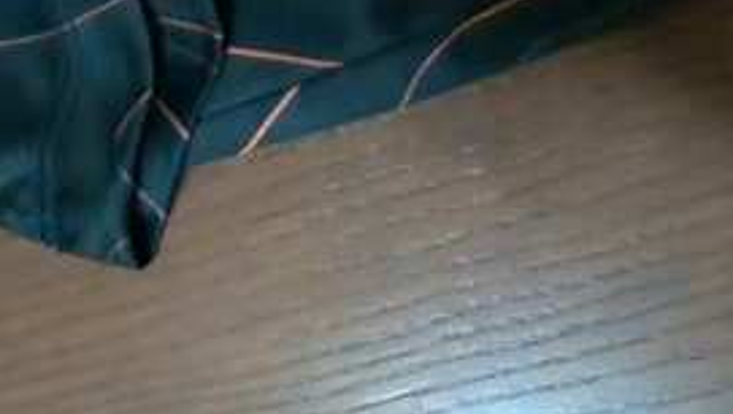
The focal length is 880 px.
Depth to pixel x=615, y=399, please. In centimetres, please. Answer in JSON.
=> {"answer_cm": 17.8}
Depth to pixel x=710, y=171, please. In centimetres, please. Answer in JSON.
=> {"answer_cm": 16.9}
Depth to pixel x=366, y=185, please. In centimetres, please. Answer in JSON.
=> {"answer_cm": 19.1}
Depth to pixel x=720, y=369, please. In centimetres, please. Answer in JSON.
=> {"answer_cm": 17.0}
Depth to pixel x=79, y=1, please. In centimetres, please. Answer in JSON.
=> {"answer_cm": 20.5}
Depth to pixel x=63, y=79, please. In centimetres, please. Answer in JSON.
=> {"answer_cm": 20.8}
